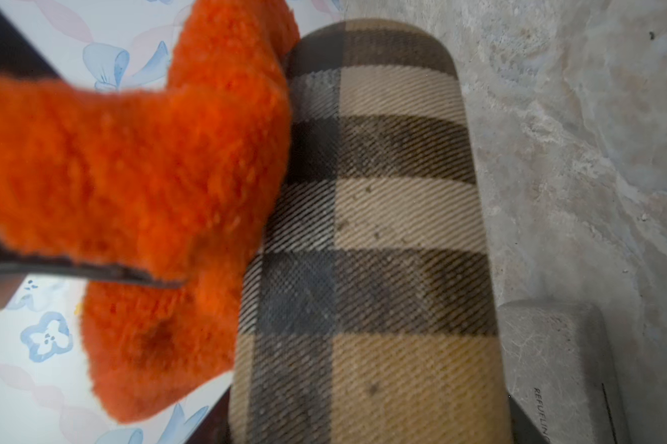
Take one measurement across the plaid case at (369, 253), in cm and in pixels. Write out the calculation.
Physical span ≈ 4.9 cm
Opposite edges: (259, 254), (486, 252)
Span in pixels = √((486 − 259)² + (254 − 252)²) = 227 px
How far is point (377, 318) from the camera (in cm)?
6.2
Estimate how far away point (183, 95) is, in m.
0.059
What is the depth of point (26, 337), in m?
0.479
